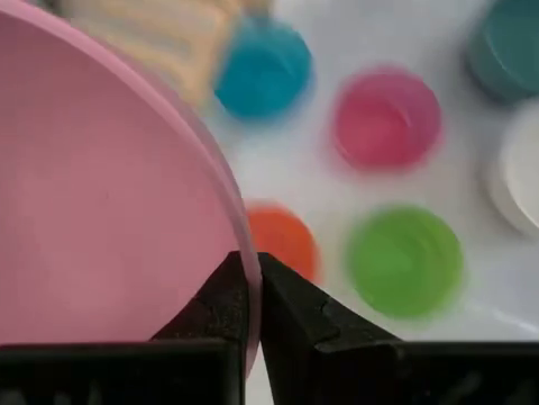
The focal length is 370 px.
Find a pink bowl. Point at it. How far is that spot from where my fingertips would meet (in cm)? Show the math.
Where the fingertips would meet: at (251, 270), depth ~ 11.0 cm
Pink bowl: at (387, 111), depth ~ 42.6 cm
Ahead = object depth - fingertip depth = 42.6 - 11.0 = 31.6 cm
Right of the fingertips ~ 19.0 cm
Down from the fingertips ~ -13.0 cm
Total distance = sqrt(ahead**2 + right**2 + down**2) = sqrt(31.6**2 + 19.0**2 + (-13.0)**2) = 39.1 cm
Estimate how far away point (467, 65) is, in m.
0.447
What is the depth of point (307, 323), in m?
0.065
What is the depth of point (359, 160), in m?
0.423
